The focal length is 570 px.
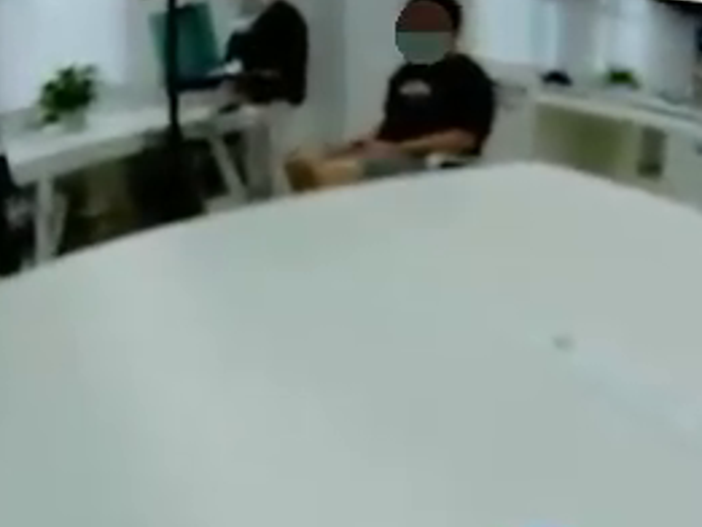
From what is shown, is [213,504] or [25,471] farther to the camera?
[25,471]

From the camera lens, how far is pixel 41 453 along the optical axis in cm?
28.6

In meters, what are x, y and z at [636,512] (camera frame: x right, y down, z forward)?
(0.136, 0.114, 0.228)

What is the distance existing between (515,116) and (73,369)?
2814 mm

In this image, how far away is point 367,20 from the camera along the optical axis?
12.314ft

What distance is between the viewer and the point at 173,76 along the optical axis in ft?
5.428

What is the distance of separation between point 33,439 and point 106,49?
408.4 centimetres

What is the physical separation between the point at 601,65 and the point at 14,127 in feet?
16.884

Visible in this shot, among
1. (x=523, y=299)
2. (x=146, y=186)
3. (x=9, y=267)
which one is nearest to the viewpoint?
(x=523, y=299)

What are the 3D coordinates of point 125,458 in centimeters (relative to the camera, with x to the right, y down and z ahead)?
(-12.6, 10.1, 28.2)

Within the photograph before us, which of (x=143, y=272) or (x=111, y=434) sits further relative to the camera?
(x=143, y=272)

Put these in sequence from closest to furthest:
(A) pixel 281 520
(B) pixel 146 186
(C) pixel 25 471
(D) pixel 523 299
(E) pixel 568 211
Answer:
(A) pixel 281 520 → (C) pixel 25 471 → (D) pixel 523 299 → (E) pixel 568 211 → (B) pixel 146 186

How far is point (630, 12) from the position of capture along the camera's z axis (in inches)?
198.60

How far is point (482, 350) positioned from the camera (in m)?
0.376

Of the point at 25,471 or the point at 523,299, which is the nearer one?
the point at 25,471

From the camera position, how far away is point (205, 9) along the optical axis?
1.634 metres

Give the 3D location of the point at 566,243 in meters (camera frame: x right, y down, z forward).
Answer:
(0.229, -0.028, 0.585)

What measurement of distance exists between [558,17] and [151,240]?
5.392m

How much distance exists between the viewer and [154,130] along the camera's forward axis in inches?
78.45

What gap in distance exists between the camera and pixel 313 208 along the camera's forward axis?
72.2cm

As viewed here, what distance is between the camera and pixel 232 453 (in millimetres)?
285

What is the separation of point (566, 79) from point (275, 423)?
5.598 m

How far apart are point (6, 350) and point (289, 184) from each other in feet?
6.220
